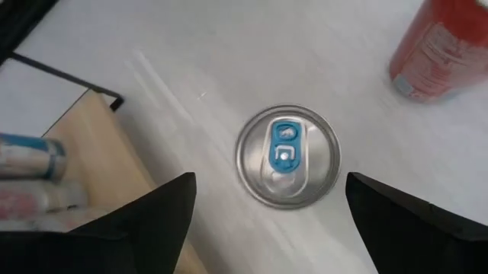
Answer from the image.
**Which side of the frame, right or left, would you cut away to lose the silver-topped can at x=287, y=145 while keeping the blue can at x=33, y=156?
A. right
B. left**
A. right

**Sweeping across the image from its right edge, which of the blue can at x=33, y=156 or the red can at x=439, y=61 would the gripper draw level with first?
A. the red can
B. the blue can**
A. the red can

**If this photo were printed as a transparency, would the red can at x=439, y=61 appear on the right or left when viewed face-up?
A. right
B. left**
A. right

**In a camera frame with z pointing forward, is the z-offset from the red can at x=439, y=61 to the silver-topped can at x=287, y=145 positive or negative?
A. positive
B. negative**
A. positive

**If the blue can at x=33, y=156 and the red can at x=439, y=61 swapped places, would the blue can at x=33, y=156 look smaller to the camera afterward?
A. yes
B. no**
B. no

